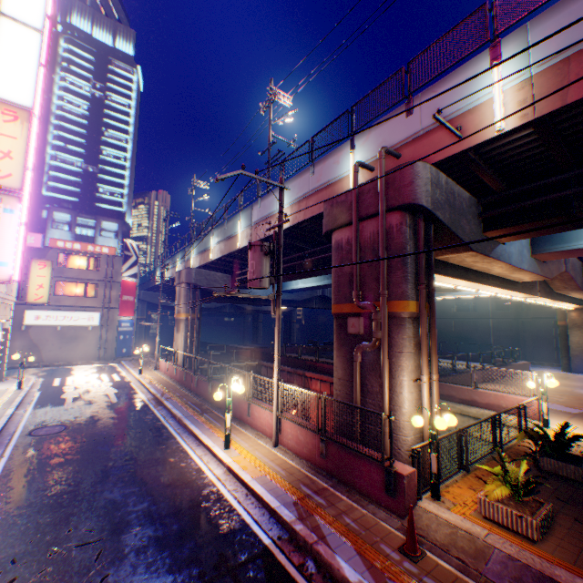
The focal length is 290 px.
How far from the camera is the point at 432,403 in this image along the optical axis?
866 centimetres

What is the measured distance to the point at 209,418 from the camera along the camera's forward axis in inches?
521

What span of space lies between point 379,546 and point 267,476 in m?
3.51

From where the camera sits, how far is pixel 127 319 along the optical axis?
114 ft

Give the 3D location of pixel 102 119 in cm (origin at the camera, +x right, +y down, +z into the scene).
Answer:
(-3779, -3433, 5828)

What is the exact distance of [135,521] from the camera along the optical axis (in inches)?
262

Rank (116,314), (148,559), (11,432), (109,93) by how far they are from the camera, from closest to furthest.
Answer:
(148,559) < (11,432) < (116,314) < (109,93)

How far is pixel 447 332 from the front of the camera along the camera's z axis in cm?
4825

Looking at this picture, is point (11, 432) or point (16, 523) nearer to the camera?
point (16, 523)

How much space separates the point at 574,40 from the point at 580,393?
71.3 feet

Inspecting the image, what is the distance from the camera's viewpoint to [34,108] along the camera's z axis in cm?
1166

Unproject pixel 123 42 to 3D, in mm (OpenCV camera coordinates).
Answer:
(-35567, -52724, 61688)

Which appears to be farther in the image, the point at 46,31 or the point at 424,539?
the point at 46,31

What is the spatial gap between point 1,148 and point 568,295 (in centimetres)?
3574

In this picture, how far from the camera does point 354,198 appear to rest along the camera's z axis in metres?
10.1

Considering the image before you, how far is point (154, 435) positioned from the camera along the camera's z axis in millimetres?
11656

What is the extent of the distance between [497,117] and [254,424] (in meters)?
12.9

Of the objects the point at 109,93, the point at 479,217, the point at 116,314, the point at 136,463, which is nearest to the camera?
the point at 136,463

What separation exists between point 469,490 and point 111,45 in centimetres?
8761

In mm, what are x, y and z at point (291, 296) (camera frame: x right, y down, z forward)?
(-51, 562, 32688)

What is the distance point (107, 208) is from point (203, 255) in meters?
45.1

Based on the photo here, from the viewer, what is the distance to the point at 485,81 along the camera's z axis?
7.88 metres

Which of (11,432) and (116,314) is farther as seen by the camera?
(116,314)
